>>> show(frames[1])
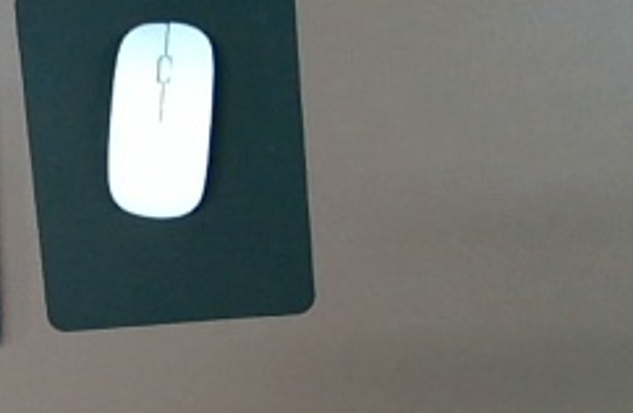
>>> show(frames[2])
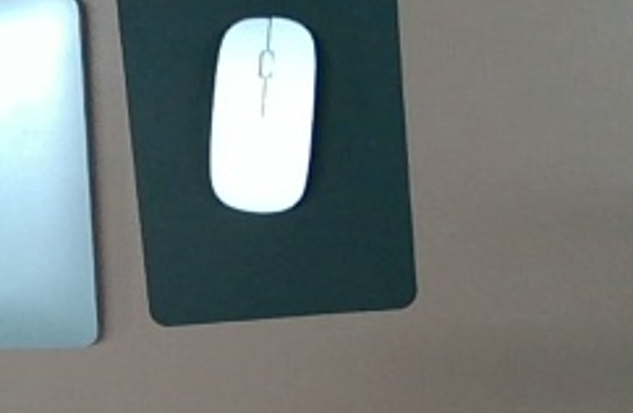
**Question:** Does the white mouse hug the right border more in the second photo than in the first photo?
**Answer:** yes

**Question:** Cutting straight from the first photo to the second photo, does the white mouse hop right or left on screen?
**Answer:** right

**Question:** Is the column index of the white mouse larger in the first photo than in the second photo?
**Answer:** no

